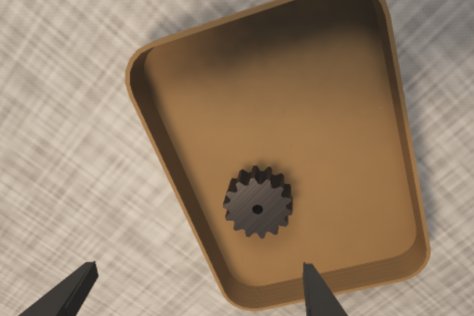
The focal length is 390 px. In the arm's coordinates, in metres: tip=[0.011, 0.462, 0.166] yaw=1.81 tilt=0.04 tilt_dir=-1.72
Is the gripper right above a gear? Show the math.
Gear: at (262, 195)
Going straight down, the gripper lands at: (237, 149)
Error right in the image ≈ 0.019 m
Error up in the image ≈ -0.026 m
Image right, in the arm's axes = (cos(yaw), sin(yaw)) = (cos(1.81), sin(1.81)) = (-0.237, 0.972)
Image up, in the arm's axes = (-sin(yaw), cos(yaw)) = (-0.972, -0.237)
Move = error right · image right + error up · image up = 0.019 · (-0.237, 0.972) + (-0.026) · (-0.972, -0.237) = (0.021, 0.025) m
New position = tip + move = (0.011, 0.462) + (0.021, 0.025) = (0.032, 0.487) m
Length of the move = √(0.021² + 0.025²) = 0.033 m
Lined up (within 0.02 m)? 0.033 ≥ 0.02, so no
